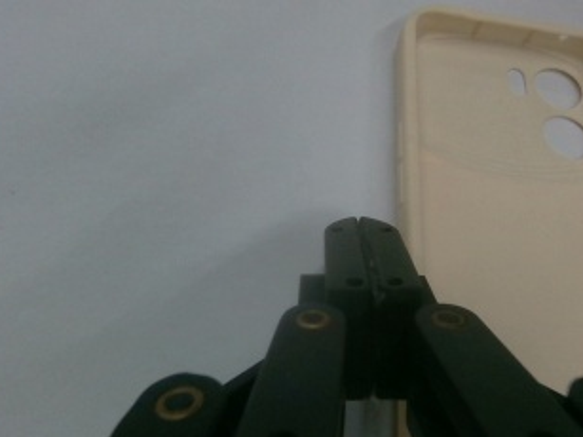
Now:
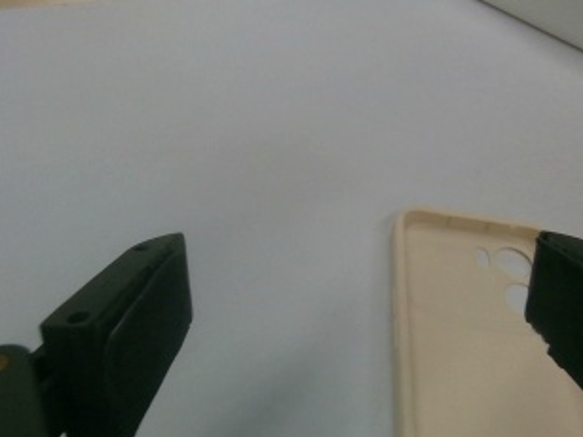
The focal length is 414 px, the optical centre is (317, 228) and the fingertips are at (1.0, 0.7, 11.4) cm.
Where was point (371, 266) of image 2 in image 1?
[369, 94]
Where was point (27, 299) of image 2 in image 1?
out of view
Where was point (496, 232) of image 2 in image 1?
[538, 47]
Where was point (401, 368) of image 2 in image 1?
[409, 226]
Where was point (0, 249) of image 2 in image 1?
out of view
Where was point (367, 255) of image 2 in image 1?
[364, 78]
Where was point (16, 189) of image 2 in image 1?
out of view
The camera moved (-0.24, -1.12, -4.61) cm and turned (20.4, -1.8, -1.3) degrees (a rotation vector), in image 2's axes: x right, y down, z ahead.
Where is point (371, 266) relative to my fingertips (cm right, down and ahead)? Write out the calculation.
Match in image 1: (369, 94)
Lens distortion: small
Corrected for the turn = (369, 94) rotated by (-20.4, 1.8, 1.3) degrees = (381, 247)
Shift in y = 247 − 266 = -19 px
Pixels from centre = 247 − 228 = 19 px
Depth = (focal length × move down − pixels from centre × move ahead) ÷ shift = (414 × (-1.12) − 19 × (-4.61)) ÷ (-19) = (-463.68 − (-87.59)) ÷ (-19) = -376.09 ÷ (-19) = 19.8 cm
Right of the camera = (x − centre x) × depth ÷ focal length = (371 − 317) × 19.8 ÷ 414 = 2.6 cm
Down from the camera = (y − centre y) × depth ÷ focal length = (266 − 228) × 19.8 ÷ 414 = 1.8 cm
From the fingertips = (right, down, depth) − fingertips = (2.6, 1.8, 19.8) − (1.0, 0.7, 11.4) = (1.6, 1.1, 8.4) cm
Would closing now pinch that exact spot? no
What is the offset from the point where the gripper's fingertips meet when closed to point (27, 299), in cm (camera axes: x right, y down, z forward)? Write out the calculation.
Match in image 1: out of view, so can't triangulate
Estimated depth ≈ 16.0 cm
Right of the camera = (x − centre x) × depth ÷ focal length = (27 − 317) × 16.0 ÷ 414 = -11.2 cm
Down from the camera = (y − centre y) × depth ÷ focal length = (299 − 228) × 16.0 ÷ 414 = 2.7 cm
From the fingertips = (right, down, depth) − fingertips = (-11.2, 2.7, 16.0) − (1.0, 0.7, 11.4) = (-12.2, 2.0, 4.6) cm
Would closing now pinch that exact spot? no
